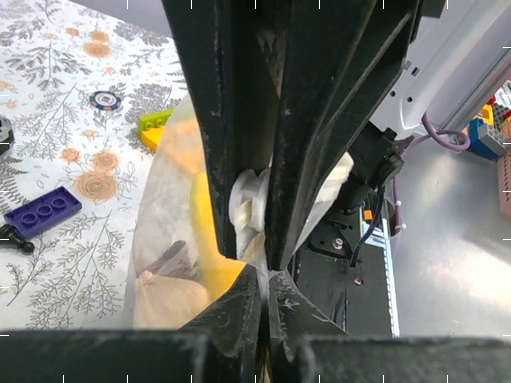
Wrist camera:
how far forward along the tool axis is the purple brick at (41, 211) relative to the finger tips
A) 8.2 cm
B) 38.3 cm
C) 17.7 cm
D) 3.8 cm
C
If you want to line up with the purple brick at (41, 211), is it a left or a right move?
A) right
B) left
B
